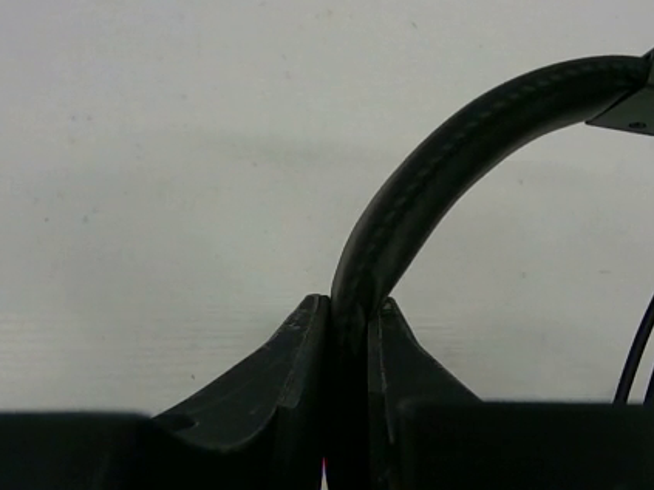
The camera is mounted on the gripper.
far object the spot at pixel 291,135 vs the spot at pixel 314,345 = spot at pixel 291,135
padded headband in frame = 1.
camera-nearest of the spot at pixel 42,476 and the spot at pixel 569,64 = spot at pixel 42,476
